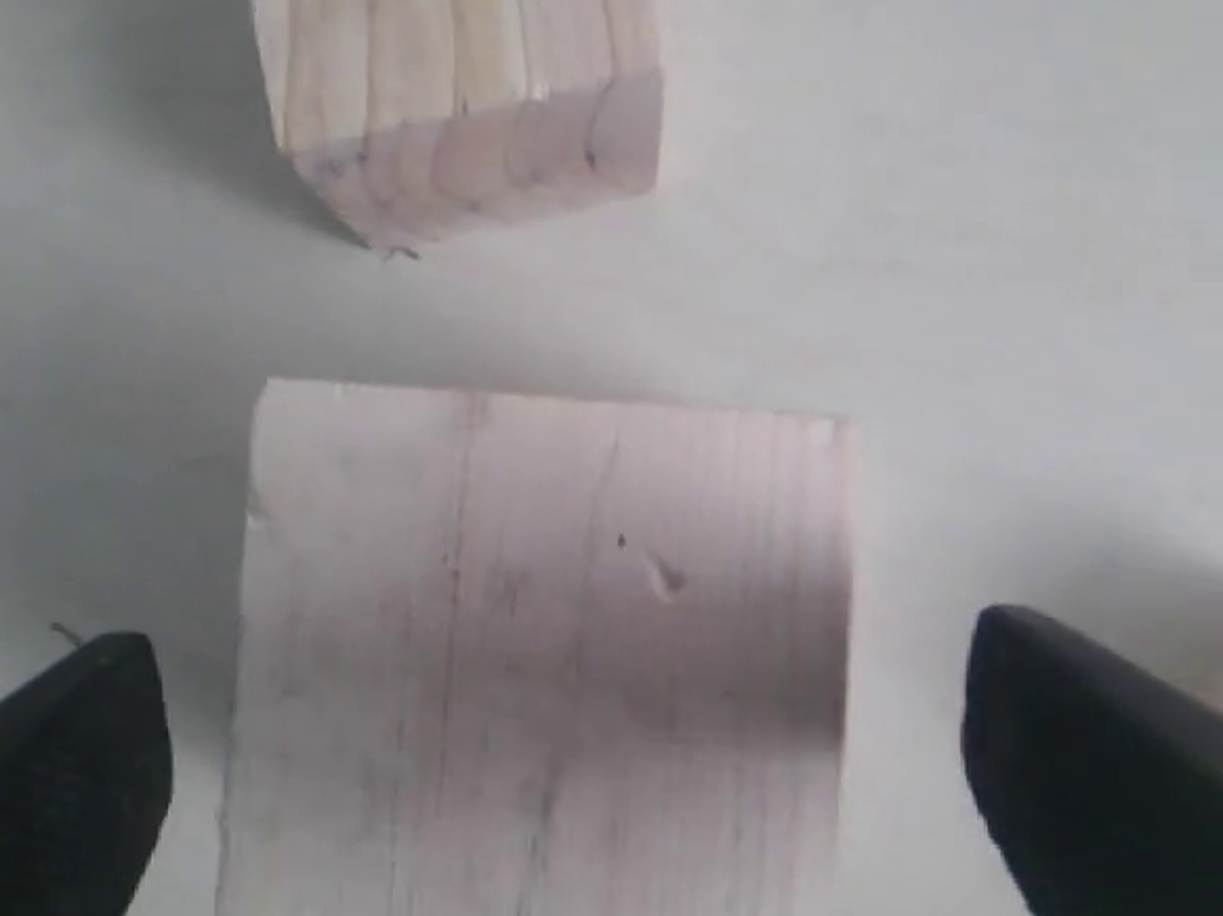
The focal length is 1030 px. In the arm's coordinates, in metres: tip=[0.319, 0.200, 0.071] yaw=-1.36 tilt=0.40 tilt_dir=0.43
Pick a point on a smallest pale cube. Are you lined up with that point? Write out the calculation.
Smallest pale cube: pixel (459, 87)
Going straight down, the gripper lands at: (565, 679)
Error right in the picture ~ -0.019 m
Error up in the picture ~ 0.084 m
Picture right, in the arm's axes = (cos(yaw), sin(yaw)) = (cos(-1.36), sin(-1.36)) = (0.209, -0.978)
Picture up, in the arm's axes = (-sin(yaw), cos(yaw)) = (0.978, 0.209)
Move = error right * picture right + error up * picture up = -0.019 * (0.209, -0.978) + 0.084 * (0.978, 0.209) = (0.078, 0.036) m
Target = tip + move = (0.319, 0.200) + (0.078, 0.036) = (0.397, 0.236) m
Length of the move = sqrt(0.078**2 + 0.036**2) = 0.086 m
Lined up (within 0.02 m)? 0.086 >= 0.02, so no
